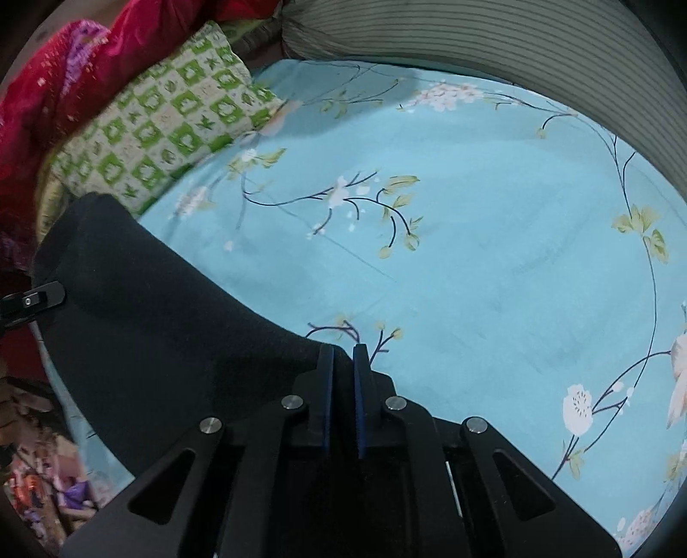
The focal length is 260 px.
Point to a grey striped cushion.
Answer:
(515, 43)

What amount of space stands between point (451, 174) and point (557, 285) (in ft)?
0.327

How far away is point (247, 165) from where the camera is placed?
25.2 centimetres

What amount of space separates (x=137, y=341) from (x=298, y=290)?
0.119m

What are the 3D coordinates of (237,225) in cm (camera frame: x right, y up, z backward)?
(-9.1, 4.8, -21.5)

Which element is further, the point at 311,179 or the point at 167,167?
the point at 167,167

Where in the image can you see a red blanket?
(51, 86)

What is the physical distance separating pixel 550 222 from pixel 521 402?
0.107m

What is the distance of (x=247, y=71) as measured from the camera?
27.7cm

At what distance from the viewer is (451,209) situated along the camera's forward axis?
150 mm

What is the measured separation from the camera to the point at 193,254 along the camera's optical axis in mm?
221

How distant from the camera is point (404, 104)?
7.76 inches

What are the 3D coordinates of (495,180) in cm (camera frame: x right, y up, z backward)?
(10.2, 6.6, -14.3)

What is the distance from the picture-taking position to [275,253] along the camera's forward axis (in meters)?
0.190

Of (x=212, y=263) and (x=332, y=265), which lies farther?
(x=212, y=263)

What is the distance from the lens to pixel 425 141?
0.574ft

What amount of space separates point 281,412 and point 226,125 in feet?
1.170

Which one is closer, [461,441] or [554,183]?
[461,441]

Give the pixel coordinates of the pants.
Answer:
(150, 309)

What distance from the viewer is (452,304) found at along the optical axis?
0.433ft
